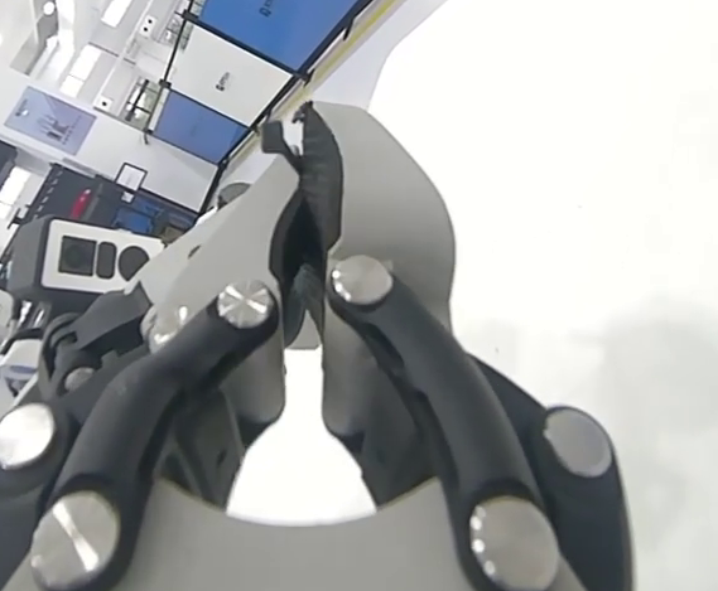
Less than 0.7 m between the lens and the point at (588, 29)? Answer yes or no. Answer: yes
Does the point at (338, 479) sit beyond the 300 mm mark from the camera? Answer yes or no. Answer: yes
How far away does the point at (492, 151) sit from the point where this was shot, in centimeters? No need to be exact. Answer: approx. 40 cm
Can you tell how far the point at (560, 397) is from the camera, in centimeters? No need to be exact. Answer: approx. 29 cm
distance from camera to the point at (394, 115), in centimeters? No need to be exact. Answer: approx. 57 cm
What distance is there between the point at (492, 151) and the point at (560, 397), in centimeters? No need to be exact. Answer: approx. 18 cm
